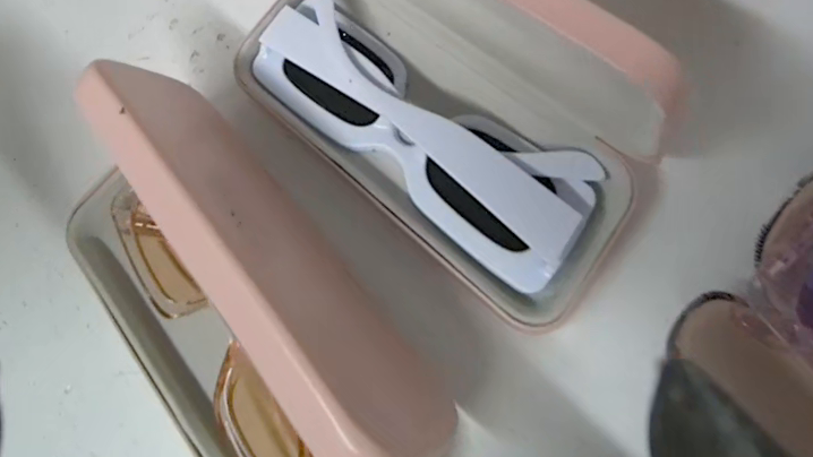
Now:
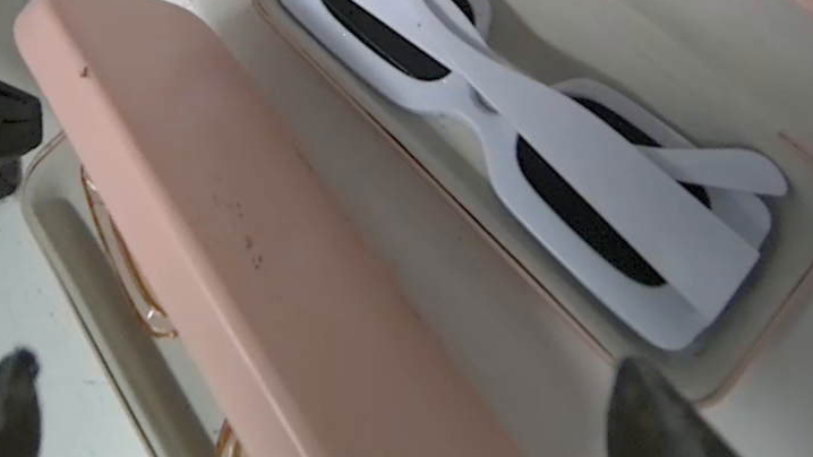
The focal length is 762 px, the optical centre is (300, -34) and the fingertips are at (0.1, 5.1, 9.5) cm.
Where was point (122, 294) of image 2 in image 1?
[142, 300]
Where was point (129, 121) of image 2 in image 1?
[161, 151]
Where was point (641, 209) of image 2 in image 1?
[510, 199]
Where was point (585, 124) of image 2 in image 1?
[471, 143]
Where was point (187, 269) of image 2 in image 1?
[215, 254]
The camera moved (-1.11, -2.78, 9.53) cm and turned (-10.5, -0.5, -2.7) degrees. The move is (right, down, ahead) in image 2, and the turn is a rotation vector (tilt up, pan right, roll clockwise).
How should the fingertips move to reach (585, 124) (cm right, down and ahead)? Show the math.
Match in image 1: (471, 143)
Lens distortion: small
Without the rotation = (471, 143) rotated by (10.5, 0.5, 2.7) degrees = (468, 8)
Shift in x = 468 - 585 = -117 px
Pixels from centre = 468 - 300 = 168 px
Depth = (focal length * move right - pixels from centre * move ahead) / shift = (762 * (-1.11) - 168 * 9.53) / (-117) = (-845.82 - 1601.04) / (-117) = -2446.86 / (-117) = 20.9 cm
Right of the camera ~ 7.8 cm
Down from the camera ~ 4.1 cm
From the fingertips = (right, down, depth) - fingertips = (7.8, 4.1, 20.9) - (0.1, 5.1, 9.5) = (7.7, -1.0, 11.4) cm
Is that point where the fingertips would close? no
